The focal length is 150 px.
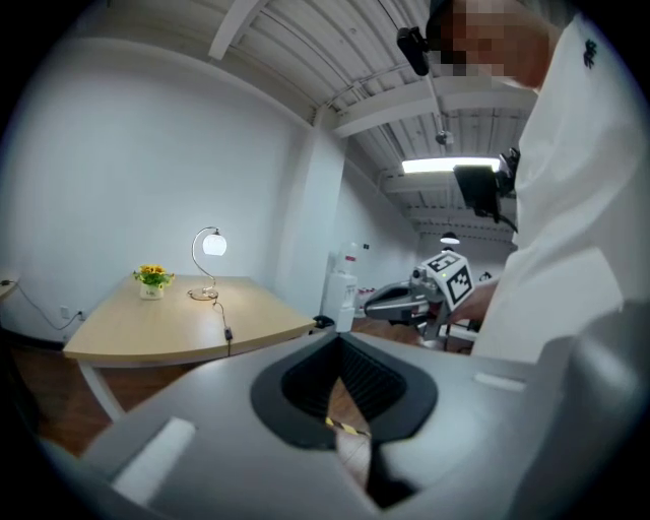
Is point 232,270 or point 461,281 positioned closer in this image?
point 461,281

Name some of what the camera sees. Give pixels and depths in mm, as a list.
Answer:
- round white globe (214,245): 711 mm

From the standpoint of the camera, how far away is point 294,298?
1508mm

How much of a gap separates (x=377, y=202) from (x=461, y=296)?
3.170m

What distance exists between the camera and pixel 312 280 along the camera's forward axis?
65.28 inches

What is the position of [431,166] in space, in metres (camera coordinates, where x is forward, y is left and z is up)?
(1.460, -1.229, 1.102)

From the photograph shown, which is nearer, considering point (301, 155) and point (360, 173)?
point (301, 155)

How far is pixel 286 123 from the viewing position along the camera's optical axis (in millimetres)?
1315

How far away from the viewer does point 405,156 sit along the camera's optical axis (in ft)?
7.249

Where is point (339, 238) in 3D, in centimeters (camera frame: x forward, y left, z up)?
(231.5, -18.0, 30.7)

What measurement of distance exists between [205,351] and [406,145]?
3.058m

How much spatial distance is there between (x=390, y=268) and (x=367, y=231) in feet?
5.584

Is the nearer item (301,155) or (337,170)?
(301,155)

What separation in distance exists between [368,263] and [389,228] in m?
1.232

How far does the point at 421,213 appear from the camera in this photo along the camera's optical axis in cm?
409.1

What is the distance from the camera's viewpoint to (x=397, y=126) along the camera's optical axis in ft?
5.228

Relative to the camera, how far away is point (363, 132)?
1914mm

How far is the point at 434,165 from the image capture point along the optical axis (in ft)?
4.663
